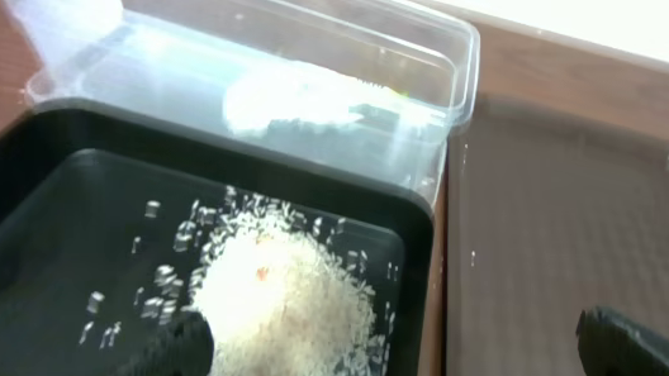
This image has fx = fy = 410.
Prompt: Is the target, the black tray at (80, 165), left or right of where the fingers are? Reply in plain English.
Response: To bring the tool in line with the black tray at (80, 165), nudge it left.

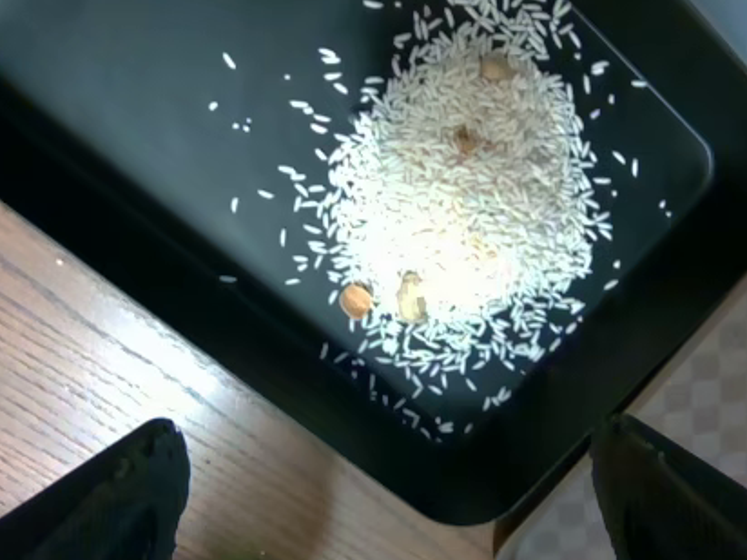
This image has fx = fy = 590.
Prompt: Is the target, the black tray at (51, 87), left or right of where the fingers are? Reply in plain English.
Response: To bring the tool in line with the black tray at (51, 87), nudge it left.

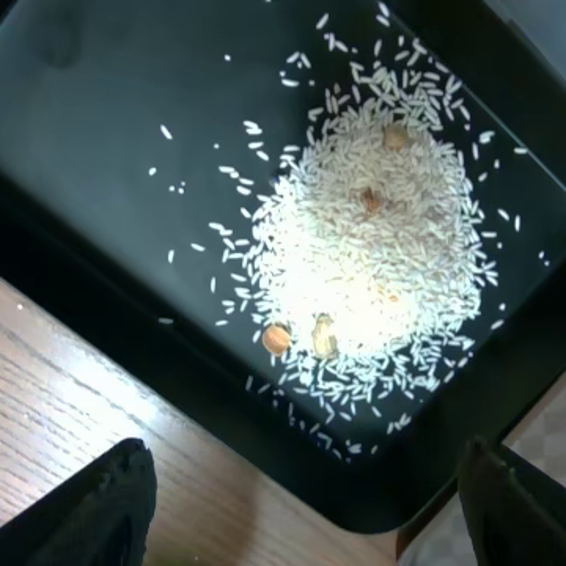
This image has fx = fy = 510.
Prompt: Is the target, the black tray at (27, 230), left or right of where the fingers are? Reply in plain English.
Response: To bring the tool in line with the black tray at (27, 230), nudge it left.

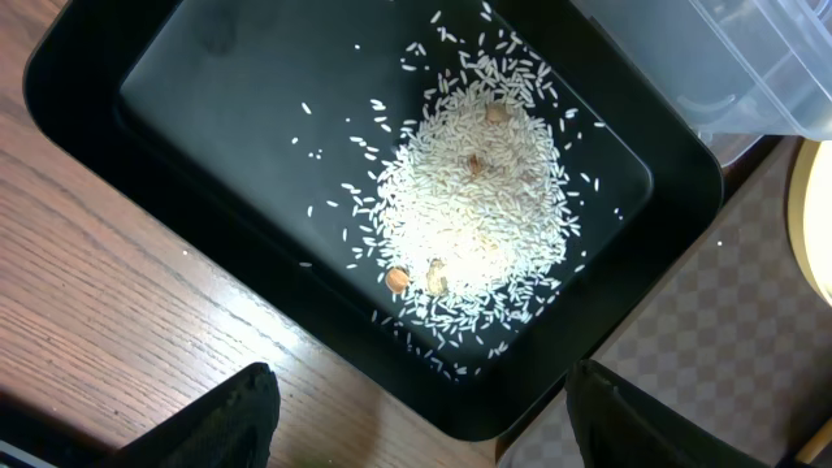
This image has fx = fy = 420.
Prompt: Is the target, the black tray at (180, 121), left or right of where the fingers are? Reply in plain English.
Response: To bring the tool in line with the black tray at (180, 121), nudge it left.

